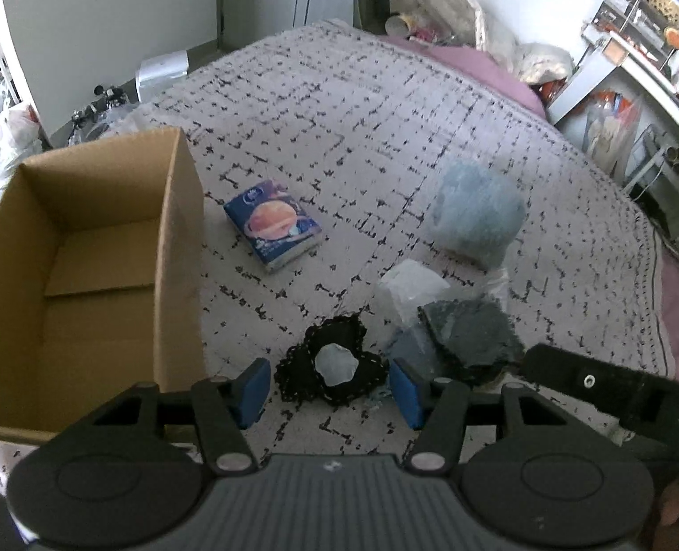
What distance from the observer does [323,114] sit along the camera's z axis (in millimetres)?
350

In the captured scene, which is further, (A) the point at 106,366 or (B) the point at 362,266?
(B) the point at 362,266

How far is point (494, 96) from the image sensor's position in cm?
43.8

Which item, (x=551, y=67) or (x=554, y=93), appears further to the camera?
(x=554, y=93)

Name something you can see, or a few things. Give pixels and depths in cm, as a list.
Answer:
- pale quilt [335, 123]: 34.4 cm
- pink sheet [468, 66]: 50.0 cm
- open cardboard box [91, 274]: 21.2 cm
- fluffy blue plush [477, 212]: 21.8 cm
- black lacy cloth [331, 367]: 19.4 cm
- blue tissue pack [273, 226]: 24.2 cm

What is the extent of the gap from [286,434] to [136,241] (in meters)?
0.191

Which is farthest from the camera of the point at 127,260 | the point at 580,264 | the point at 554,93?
the point at 554,93

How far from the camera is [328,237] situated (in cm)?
26.8

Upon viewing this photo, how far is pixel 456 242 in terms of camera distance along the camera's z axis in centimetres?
23.6

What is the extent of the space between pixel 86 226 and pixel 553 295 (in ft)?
1.419

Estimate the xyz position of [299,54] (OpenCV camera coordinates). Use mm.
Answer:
(-56, -325, 404)

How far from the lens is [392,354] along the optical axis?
21.0 centimetres

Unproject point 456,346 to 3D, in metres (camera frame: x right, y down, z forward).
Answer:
(0.067, 0.040, 0.179)

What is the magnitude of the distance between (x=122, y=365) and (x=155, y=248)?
0.312ft

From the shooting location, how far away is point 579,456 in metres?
0.050

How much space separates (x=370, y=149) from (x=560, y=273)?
236 millimetres

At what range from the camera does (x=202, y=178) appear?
28.3 cm

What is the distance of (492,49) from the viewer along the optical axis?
52.5 centimetres
